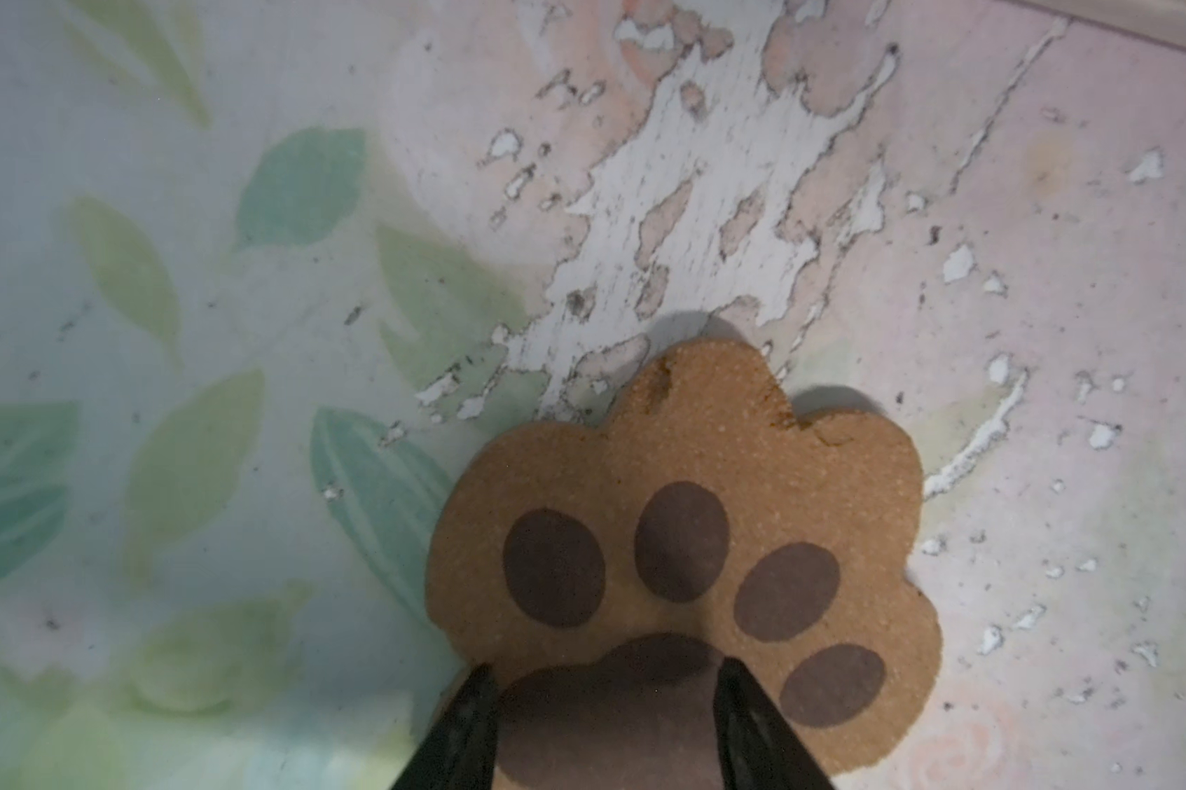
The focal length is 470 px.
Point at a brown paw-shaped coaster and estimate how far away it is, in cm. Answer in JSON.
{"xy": [679, 459], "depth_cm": 9.4}
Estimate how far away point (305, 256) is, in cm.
8.5
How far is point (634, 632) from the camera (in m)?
0.10
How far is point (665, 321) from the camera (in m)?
0.10
